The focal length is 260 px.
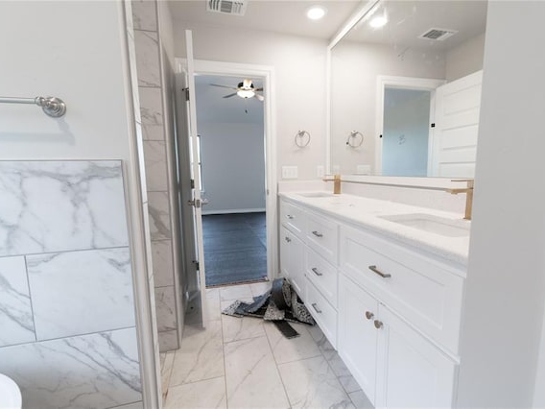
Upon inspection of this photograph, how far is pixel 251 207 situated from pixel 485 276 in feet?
22.4

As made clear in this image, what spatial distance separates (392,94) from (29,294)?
7.06ft

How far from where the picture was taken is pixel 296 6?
2.02 meters

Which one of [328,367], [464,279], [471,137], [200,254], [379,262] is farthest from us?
[200,254]

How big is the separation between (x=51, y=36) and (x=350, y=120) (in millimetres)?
2134

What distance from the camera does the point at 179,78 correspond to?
6.94 feet

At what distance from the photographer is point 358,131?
7.49ft

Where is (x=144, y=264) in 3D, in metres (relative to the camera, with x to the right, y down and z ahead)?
(-0.42, 0.20, 0.88)

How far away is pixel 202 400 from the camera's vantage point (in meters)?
1.30

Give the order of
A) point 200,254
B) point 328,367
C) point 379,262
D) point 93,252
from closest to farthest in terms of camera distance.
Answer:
1. point 93,252
2. point 379,262
3. point 328,367
4. point 200,254

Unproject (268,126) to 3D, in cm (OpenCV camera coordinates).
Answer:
(-3, -74, 246)

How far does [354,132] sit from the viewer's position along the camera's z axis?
2331 mm

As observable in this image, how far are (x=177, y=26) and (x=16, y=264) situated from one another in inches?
87.3

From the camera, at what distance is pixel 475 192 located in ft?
1.55

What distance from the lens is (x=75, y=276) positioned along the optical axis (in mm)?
788

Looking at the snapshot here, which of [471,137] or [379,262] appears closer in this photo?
[379,262]

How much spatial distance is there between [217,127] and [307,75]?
454 centimetres

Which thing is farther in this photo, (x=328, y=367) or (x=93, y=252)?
(x=328, y=367)

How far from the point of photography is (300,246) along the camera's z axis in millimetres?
1911

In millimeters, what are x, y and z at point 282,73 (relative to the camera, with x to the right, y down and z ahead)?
(102, -1232, 2449)

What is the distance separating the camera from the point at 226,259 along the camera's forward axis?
3.34 m

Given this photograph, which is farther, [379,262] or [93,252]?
[379,262]

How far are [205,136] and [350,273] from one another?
6.09 meters
